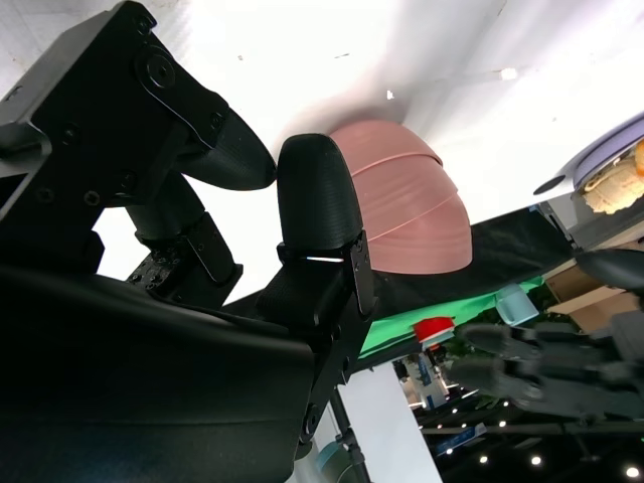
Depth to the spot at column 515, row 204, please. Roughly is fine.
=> It's about 0.81 metres away.
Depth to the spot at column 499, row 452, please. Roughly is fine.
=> It's about 3.90 metres away.
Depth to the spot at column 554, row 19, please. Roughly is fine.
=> It's about 0.31 metres away.
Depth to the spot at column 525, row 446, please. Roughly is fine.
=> It's about 3.80 metres away.
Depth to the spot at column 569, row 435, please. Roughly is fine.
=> It's about 3.59 metres away.
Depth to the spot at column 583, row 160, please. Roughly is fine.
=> It's about 0.63 metres away.
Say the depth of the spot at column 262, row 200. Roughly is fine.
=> Depth: 0.39 metres.
